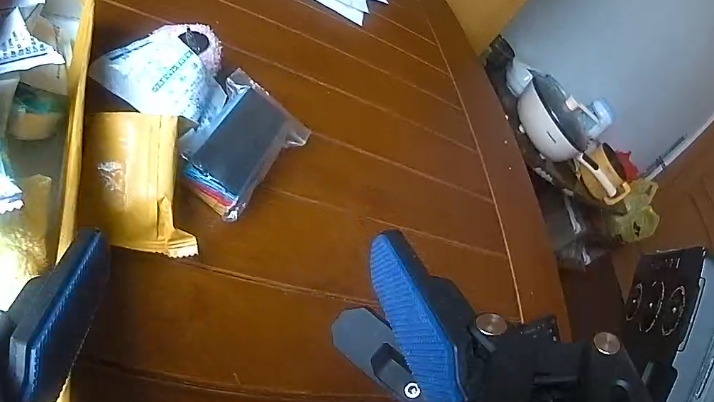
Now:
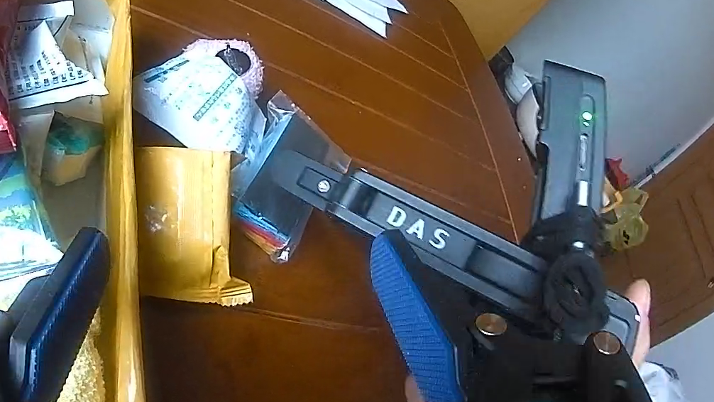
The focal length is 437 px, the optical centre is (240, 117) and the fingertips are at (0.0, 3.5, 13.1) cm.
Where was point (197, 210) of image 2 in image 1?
[144, 166]
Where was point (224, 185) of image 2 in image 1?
[170, 144]
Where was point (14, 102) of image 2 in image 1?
out of view
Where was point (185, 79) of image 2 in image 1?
[146, 56]
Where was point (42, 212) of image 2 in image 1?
[5, 156]
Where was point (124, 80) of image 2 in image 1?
[84, 54]
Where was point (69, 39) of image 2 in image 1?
[41, 25]
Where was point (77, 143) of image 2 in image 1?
[39, 107]
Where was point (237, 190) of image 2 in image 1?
[187, 152]
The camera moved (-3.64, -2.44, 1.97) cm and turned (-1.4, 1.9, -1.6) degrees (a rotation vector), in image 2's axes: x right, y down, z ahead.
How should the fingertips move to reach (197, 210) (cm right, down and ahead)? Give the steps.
Match in image 1: (144, 166)
Lens distortion: small
Corrected for the turn = (144, 166) rotated by (1.4, -1.9, 1.6) degrees = (128, 153)
Shift in x = 128 - 197 = -69 px
Pixels from centre = 128 - 240 = -112 px
Depth = (focal length * move right - pixels from centre * move ahead) / shift = (437 * (-3.64) - (-112) * 1.97) / (-69) = (-1590.68 - (-220.64)) / (-69) = -1370.04 / (-69) = 19.9 cm
Right of the camera = (x - centre x) * depth / focal length = (197 - 240) * 19.9 / 437 = -2.0 cm
Down from the camera = (y - centre y) * depth / focal length = (210 - 117) * 19.9 / 437 = 4.2 cm
From the fingertips = (right, down, depth) - fingertips = (-2.0, 4.2, 19.9) - (0.0, 3.5, 13.1) = (-2.0, 0.7, 6.8) cm
Between the fingers? no
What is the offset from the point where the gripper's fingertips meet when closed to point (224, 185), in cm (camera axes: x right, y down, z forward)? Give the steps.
Match in image 1: (170, 144)
Lens distortion: small
Corrected for the turn = (170, 144) rotated by (1.4, -1.9, 1.6) degrees = (155, 131)
Shift in x = 155 - 224 = -69 px
Pixels from centre = 155 - 240 = -85 px
Depth = (focal length * move right - pixels from centre * move ahead) / shift = (437 * (-3.64) - (-85) * 1.97) / (-69) = (-1590.68 - (-167.45)) / (-69) = -1423.23 / (-69) = 20.6 cm
Right of the camera = (x - centre x) * depth / focal length = (224 - 240) * 20.6 / 437 = -0.8 cm
Down from the camera = (y - centre y) * depth / focal length = (185 - 117) * 20.6 / 437 = 3.2 cm
From the fingertips = (right, down, depth) - fingertips = (-0.8, 3.2, 20.6) - (0.0, 3.5, 13.1) = (-0.8, -0.3, 7.5) cm
Between the fingers? no
